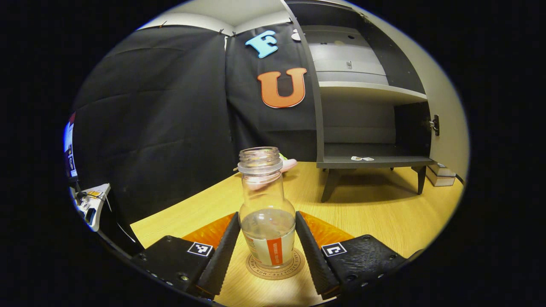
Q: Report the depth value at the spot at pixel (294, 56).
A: about 632 mm
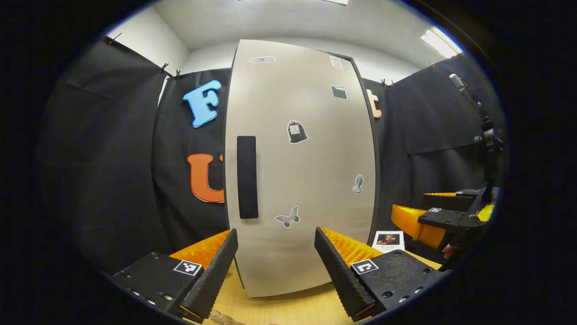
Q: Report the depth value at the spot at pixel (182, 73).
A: about 771 mm
